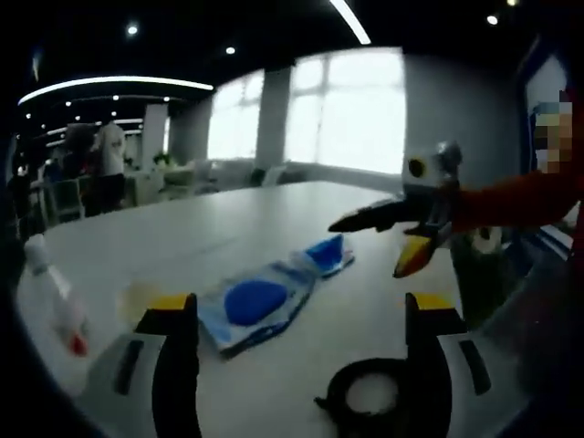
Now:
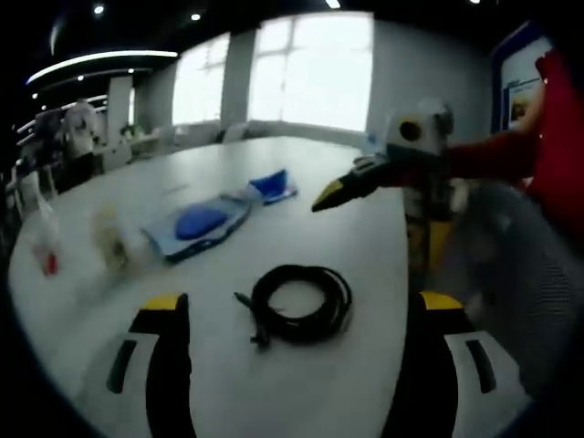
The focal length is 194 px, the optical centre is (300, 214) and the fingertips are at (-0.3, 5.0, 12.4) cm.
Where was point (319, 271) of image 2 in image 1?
[394, 363]
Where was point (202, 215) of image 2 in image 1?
[258, 292]
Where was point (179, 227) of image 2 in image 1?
[233, 307]
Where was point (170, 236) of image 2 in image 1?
[222, 319]
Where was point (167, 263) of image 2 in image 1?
[221, 356]
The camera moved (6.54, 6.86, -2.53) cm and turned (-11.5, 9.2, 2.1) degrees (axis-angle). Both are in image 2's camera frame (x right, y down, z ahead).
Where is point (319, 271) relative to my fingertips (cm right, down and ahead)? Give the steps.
Same point in image 1: (394, 363)
Lens distortion: too large to triangulate
Estimated depth ≈ 23.7 cm
Right of the camera ≈ 2.5 cm
Down from the camera ≈ 7.2 cm
Offset = (right, down, depth) − fingertips = (2.5, 7.2, 23.7) − (-0.3, 5.0, 12.4) = (2.8, 2.2, 11.3) cm
Would the fingertips close on that exact spot? no
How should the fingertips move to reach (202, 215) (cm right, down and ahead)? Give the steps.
Same point in image 1: (258, 292)
Lens distortion: too large to triangulate
Estimated depth ≈ 31.9 cm
Right of the camera ≈ -17.7 cm
Down from the camera ≈ 0.3 cm
Offset = (right, down, depth) − fingertips = (-17.7, 0.3, 31.9) − (-0.3, 5.0, 12.4) = (-17.4, -4.7, 19.5) cm
Would the fingertips close on that exact spot? no
